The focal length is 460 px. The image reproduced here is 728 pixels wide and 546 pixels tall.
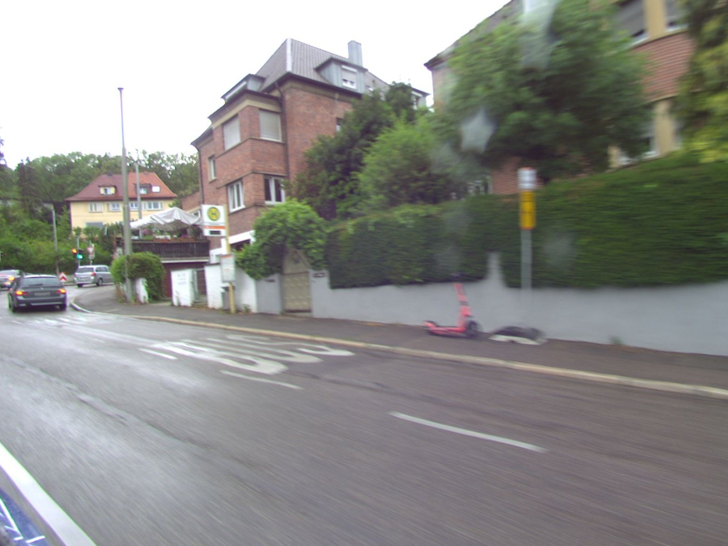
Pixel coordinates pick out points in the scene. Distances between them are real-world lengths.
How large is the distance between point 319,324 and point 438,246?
11.9 feet

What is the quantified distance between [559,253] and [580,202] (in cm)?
89

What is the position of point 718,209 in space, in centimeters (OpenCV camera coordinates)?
(507, -88, 658)

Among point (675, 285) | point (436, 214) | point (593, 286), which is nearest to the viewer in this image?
point (675, 285)

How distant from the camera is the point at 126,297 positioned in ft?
74.1

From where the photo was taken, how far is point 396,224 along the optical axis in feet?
33.8

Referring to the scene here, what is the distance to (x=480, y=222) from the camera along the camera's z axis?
9.02 metres

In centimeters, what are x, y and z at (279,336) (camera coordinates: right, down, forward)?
(-189, 137, 1023)

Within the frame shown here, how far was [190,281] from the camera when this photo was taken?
16784 mm

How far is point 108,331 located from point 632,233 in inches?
469

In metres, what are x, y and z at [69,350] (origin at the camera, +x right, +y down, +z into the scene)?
(-5.69, 1.46, 8.86)

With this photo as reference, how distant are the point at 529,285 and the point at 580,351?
1540 mm

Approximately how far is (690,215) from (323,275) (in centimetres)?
798

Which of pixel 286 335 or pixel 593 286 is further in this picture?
pixel 286 335

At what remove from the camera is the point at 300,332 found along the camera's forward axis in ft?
33.9

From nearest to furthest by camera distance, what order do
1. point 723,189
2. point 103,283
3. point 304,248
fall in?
point 723,189 < point 304,248 < point 103,283

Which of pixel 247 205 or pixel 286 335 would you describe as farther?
pixel 247 205

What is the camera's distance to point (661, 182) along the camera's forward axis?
7.02 meters

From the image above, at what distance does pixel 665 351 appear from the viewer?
7.09 metres

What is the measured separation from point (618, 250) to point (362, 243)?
548 cm

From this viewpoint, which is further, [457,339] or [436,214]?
[436,214]

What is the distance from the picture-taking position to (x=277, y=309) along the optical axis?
13.4 m

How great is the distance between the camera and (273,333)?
34.5 feet
